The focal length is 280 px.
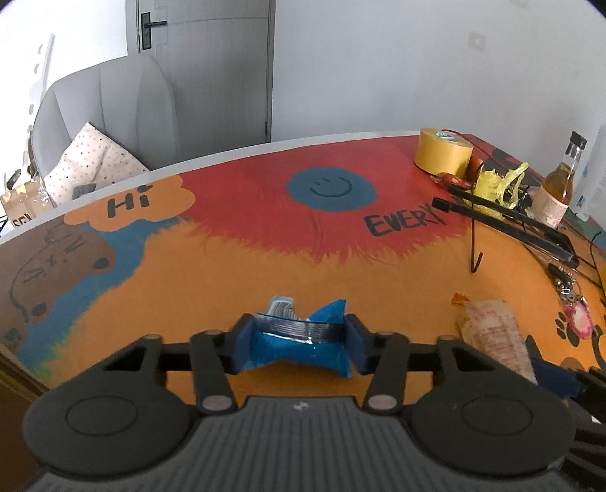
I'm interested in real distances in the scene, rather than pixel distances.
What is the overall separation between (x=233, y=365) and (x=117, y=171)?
2.700 ft

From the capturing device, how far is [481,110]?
57.1cm

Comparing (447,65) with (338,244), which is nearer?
(338,244)

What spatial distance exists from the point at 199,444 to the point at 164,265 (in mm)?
183

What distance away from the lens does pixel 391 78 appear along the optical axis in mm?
807

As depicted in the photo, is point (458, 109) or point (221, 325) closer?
point (221, 325)

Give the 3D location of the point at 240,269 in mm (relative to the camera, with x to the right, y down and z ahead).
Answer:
(-45, 12, 206)

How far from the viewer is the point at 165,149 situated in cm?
71.3

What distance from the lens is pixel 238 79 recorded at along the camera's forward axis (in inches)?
59.01

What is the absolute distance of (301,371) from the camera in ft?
0.497

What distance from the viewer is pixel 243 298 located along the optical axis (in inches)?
7.35

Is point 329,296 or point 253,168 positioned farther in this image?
point 253,168

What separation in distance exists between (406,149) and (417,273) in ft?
0.903

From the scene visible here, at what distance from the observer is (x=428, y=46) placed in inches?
24.34

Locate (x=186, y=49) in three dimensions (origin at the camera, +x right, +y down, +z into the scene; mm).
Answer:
(-659, -1177, 1210)

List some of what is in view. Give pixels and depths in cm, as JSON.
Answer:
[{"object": "blue snack packet", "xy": [299, 348], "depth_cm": 13.3}, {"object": "grey chair", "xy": [106, 113], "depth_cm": 63.2}, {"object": "colourful mat", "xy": [265, 242], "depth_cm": 22.9}, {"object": "yellow tape roll", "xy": [443, 151], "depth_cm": 31.9}]

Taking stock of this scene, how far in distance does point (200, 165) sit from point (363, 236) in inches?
8.78

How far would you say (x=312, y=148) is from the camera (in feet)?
1.228
